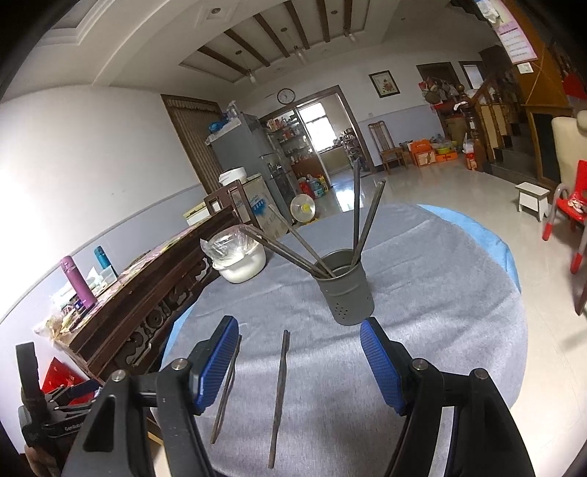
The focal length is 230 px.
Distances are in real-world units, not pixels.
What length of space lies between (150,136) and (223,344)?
2639 mm

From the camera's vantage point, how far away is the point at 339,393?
0.818 feet

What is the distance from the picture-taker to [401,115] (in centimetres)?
344.7

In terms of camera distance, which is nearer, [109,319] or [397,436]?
[397,436]

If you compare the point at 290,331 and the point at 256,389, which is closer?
the point at 256,389

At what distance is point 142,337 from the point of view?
0.521 m

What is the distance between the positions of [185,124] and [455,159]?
4352mm

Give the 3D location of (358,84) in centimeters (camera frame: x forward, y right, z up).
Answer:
(333.2, 122.7, 342.4)

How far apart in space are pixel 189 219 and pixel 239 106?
3.431 meters

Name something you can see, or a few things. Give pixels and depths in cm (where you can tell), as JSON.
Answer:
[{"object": "dark grey perforated holder", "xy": [347, 289], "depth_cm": 31.6}, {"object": "red chair", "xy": [567, 211]}, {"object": "white bowl", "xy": [240, 262], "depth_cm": 64.8}]

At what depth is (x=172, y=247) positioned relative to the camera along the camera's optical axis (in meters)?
0.719

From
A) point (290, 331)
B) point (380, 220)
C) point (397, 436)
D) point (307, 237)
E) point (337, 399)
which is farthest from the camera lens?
point (307, 237)

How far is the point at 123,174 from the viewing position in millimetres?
1431

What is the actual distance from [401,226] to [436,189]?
2304 millimetres

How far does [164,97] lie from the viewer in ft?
6.554

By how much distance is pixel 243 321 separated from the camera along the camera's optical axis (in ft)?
1.622

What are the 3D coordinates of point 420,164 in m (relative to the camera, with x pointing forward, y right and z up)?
(3.367, 2.225, 1.689)

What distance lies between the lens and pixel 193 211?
6.276 ft
